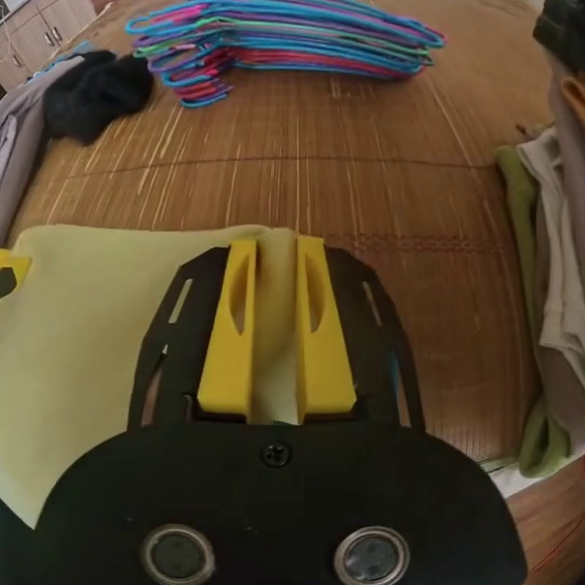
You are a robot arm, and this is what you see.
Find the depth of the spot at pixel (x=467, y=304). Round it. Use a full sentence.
The distance from the camera to the spot at pixel (x=467, y=304) is 22 cm.
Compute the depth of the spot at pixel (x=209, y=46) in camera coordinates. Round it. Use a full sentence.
The spot at pixel (x=209, y=46) appears at a camera distance of 25 cm.
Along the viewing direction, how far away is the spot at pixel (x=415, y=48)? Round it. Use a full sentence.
The camera sees the spot at pixel (x=415, y=48) at a depth of 21 cm.
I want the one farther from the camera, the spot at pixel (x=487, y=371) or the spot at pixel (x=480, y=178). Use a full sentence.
Seen from the camera, of the spot at pixel (x=487, y=371) and the spot at pixel (x=480, y=178) the further one is the spot at pixel (x=480, y=178).
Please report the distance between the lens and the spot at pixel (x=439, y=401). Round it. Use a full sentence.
In camera coordinates, the spot at pixel (x=439, y=401) has a depth of 20 cm.
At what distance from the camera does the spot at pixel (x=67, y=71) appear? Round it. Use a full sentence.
The estimated depth of the spot at pixel (x=67, y=71) from the camera is 30 cm.
